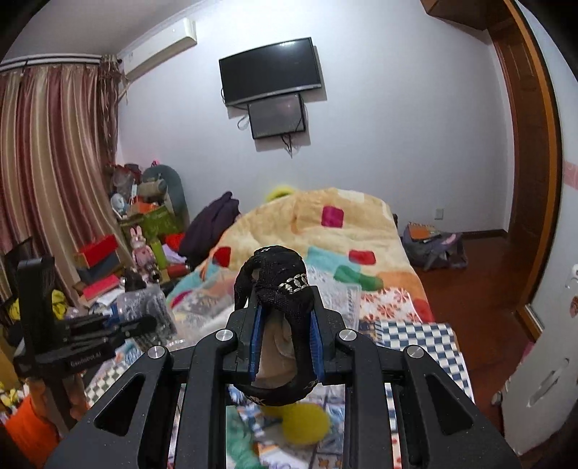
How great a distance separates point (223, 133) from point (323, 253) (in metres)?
1.416

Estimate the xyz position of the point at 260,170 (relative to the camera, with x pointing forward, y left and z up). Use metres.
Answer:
(1.665, 0.168, 0.529)

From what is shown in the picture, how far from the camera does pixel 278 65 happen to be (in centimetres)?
122.6

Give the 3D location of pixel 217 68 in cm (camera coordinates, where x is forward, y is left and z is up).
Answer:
(134.8, 51.9, 136.9)

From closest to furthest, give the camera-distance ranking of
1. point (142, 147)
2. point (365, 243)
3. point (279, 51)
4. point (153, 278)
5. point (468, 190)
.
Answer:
point (365, 243) < point (153, 278) < point (279, 51) < point (468, 190) < point (142, 147)

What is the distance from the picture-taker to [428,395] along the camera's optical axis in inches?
1.72

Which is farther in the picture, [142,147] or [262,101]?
[142,147]

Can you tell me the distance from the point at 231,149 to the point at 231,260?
1146mm

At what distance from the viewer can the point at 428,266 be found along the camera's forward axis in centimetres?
125.8

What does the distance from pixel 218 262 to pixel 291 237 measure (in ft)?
0.972

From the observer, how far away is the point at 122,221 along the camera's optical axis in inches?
60.33

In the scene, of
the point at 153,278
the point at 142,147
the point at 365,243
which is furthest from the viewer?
the point at 142,147

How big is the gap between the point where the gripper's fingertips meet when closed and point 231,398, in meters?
0.200

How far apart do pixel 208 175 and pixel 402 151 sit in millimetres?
1552

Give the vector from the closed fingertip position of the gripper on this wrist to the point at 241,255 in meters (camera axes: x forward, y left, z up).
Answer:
(0.699, 0.156, -0.026)

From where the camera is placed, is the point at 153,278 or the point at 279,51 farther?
the point at 279,51

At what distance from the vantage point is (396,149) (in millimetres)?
1384

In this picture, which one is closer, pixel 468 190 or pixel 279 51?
pixel 279 51

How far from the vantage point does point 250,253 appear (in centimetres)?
82.1

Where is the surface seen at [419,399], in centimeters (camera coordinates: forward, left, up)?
(4.3, -4.0, -4.7)

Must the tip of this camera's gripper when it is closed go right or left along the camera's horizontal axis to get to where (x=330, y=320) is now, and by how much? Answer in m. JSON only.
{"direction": "right", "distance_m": 0.019}

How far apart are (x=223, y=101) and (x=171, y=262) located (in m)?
1.267

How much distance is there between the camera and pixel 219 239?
97.4 cm

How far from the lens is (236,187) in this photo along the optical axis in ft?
5.768

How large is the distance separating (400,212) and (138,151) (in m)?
2.461

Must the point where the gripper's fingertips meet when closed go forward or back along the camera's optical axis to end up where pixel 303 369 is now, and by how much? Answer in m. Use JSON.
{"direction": "back", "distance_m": 0.037}

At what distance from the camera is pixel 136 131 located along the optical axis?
1680 mm
